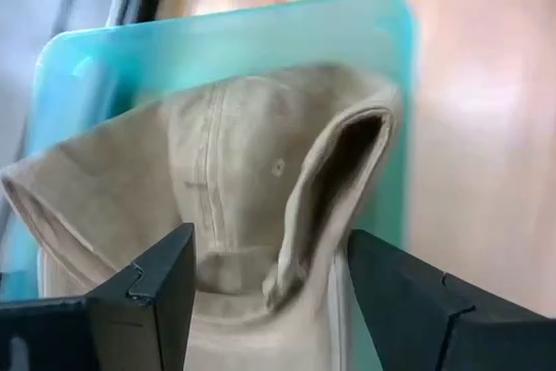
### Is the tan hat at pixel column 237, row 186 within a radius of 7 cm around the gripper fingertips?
Yes

